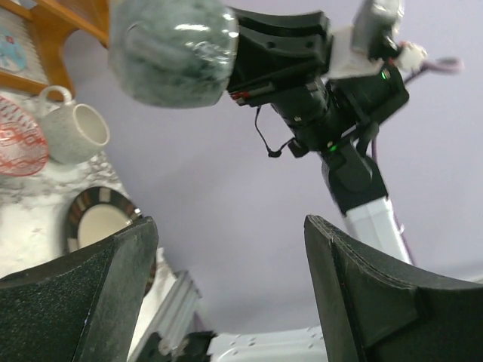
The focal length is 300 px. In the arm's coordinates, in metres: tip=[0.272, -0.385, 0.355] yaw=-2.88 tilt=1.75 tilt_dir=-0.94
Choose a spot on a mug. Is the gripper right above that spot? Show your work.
Mug: at (76, 130)
Going straight down, the gripper lands: left of the image
Error right in the image ≈ -0.073 m (measured in the arm's xy plane; from this camera angle, the point appears right of the landing spot)
Error up in the image ≈ 0.338 m
Image right, in the arm's axes = (cos(yaw), sin(yaw)) = (cos(-2.88), sin(-2.88)) = (-0.966, -0.259)
Image up, in the arm's axes = (-sin(yaw), cos(yaw)) = (0.259, -0.966)
Move = error right * image right + error up * image up = -0.073 * (-0.966, -0.259) + 0.338 * (0.259, -0.966) = (0.158, -0.308) m
Goal = tip + move = (0.272, -0.385) + (0.158, -0.308) = (0.430, -0.693) m
Length of the move = sqrt(0.158^2 + (-0.308)^2) = 0.346 m
Lined up (within 0.02 m)? 0.346 >= 0.02, so no
